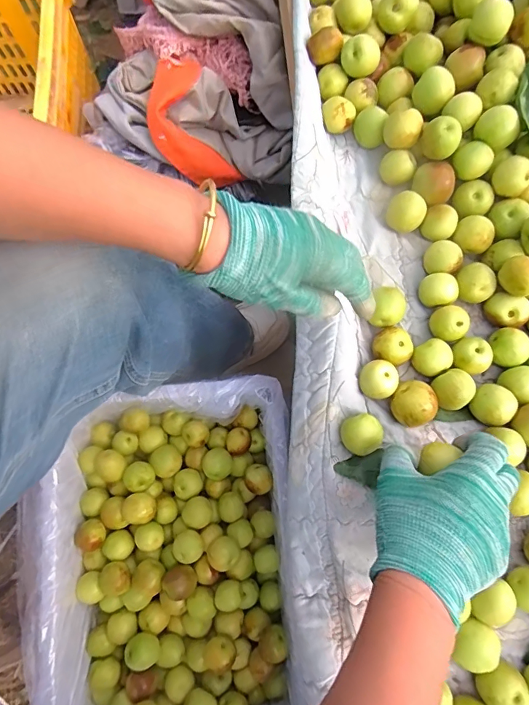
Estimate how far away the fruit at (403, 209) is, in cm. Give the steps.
Opposite edges: (405, 190), (405, 233)
Actual size ≈ 4.3 cm
Apparent size = 233 − 190 = 43 px
Focal length ≈ 430 px
Depth = focal length × actual size / apparent size = 430 × 4.3 / 43 = 43.0 cm
